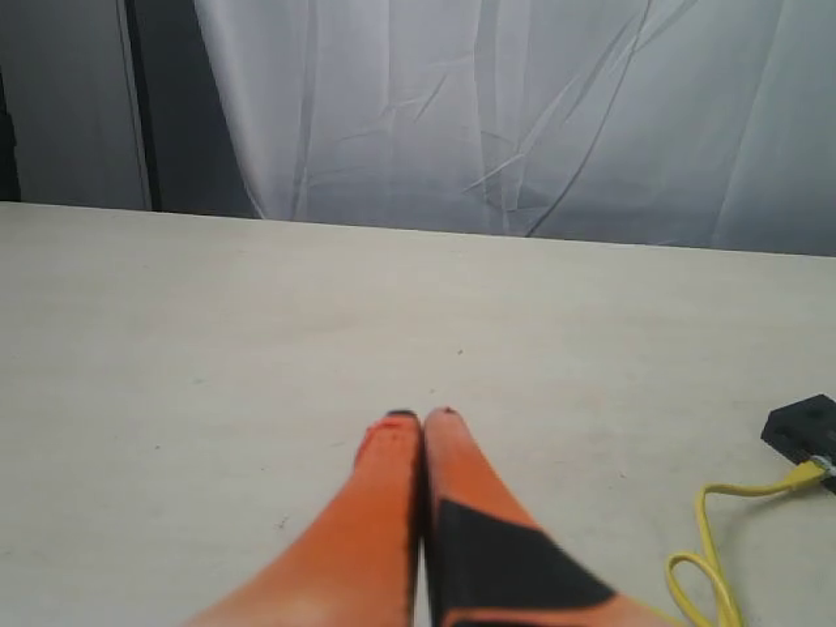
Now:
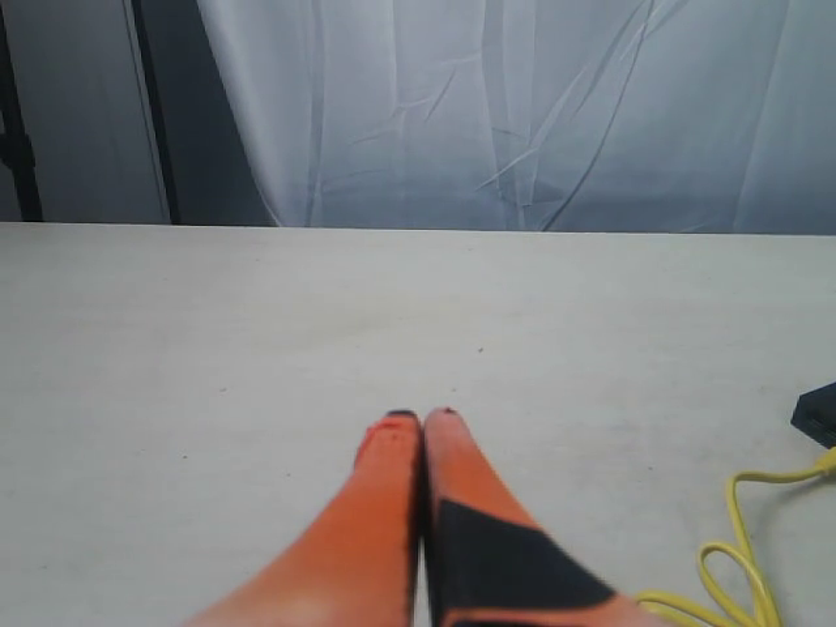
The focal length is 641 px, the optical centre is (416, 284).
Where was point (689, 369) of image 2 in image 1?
[664, 380]
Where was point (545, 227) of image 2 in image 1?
[528, 233]
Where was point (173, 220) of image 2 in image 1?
[154, 205]
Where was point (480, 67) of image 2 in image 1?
[472, 70]
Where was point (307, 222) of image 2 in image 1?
[292, 216]
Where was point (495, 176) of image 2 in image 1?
[482, 180]
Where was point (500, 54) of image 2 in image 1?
[493, 58]
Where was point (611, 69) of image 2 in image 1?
[602, 80]
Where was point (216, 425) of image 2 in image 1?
[192, 417]
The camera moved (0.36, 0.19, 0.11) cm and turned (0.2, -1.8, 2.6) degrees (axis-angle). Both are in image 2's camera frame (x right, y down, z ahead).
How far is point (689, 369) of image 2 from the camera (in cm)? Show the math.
Same point in image 1: (664, 380)
Lens distortion: small
Corrected for the turn = (664, 380) rotated by (-0.2, 1.8, -2.6) degrees = (692, 372)
Shift in x = 692 − 689 = 3 px, too small to triangulate
Depth by eye ≈ 50.0 cm
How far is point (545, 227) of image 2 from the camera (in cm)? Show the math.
Same point in image 1: (528, 233)
Lens distortion: small
Corrected for the turn = (528, 233) rotated by (-0.2, 1.8, -2.6) degrees = (546, 229)
Shift in y = 229 − 227 = 2 px, too small to triangulate
Depth by eye ≈ 81.4 cm
